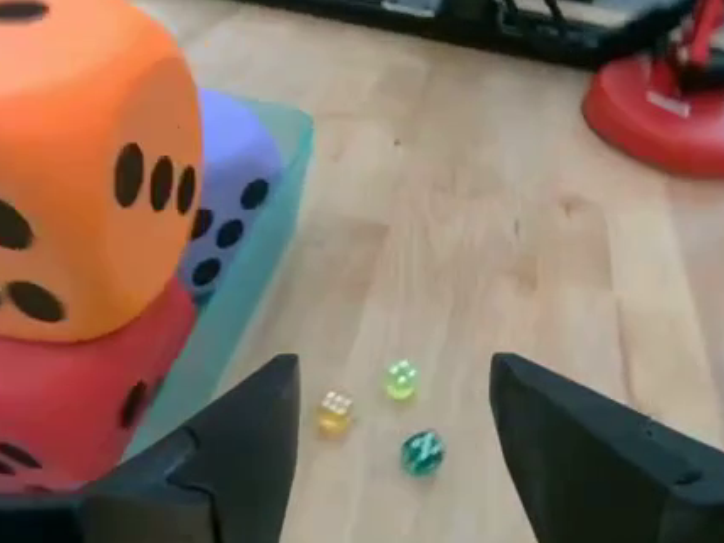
Estimate how far from the lens point (51, 73) is. (Unit: millimetres)
=> 122 millimetres
So which is further, point (154, 32) or point (31, 202)?
=> Point (154, 32)
Calculate the distance from point (337, 193) to the red die @ (0, 388). (Unit: millimetres)
=> 244 millimetres
quick check: the red die @ (0, 388) or point (257, 4) closer to cam?
=> The red die @ (0, 388)
Which is more close to camera, point (455, 298) or point (337, 193)?
=> Point (455, 298)
does point (604, 257) exceed 150 millimetres in distance from the camera
=> Yes
